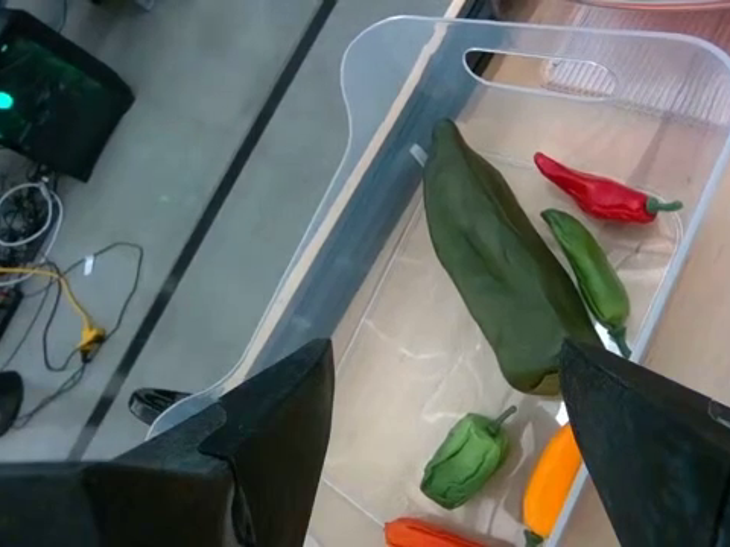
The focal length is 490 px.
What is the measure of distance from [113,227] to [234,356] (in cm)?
93.3

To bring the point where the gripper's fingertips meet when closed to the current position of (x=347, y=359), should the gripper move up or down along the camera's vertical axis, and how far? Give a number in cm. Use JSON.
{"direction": "down", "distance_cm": 2.3}

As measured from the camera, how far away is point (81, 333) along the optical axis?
1957 mm

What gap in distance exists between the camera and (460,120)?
254mm

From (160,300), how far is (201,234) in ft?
0.89

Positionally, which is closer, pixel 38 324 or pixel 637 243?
pixel 637 243

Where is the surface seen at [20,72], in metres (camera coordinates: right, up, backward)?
(-1.326, 0.778, -2.001)

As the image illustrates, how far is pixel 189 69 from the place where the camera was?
6.868 ft

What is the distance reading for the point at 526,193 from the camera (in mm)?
224

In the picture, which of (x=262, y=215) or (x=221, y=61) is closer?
(x=262, y=215)

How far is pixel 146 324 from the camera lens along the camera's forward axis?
1.76 m

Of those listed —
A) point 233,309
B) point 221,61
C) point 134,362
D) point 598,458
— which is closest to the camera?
point 598,458

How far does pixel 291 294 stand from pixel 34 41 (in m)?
2.31

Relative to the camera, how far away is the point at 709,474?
0.06 meters

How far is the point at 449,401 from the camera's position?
0.21 metres

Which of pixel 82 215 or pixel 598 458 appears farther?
pixel 82 215

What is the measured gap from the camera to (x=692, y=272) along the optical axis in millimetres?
179

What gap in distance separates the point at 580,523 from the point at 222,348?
4.780ft

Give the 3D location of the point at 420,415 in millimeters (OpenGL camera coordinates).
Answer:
(25, -64, -219)

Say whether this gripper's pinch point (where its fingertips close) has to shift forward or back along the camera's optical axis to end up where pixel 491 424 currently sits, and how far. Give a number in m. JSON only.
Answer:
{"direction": "forward", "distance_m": 0.075}

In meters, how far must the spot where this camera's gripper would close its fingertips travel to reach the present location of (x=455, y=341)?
0.12

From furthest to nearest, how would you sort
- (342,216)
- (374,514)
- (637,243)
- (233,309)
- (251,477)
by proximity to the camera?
(233,309) → (342,216) → (374,514) → (637,243) → (251,477)

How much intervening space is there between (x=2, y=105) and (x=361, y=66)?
7.709 ft

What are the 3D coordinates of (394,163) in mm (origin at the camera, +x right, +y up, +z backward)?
(15, 55, -246)

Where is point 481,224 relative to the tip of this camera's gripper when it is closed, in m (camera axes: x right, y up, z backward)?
(0.029, 0.040, -0.087)

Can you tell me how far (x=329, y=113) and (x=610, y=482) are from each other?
62.77 inches

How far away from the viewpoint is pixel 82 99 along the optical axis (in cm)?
214.9
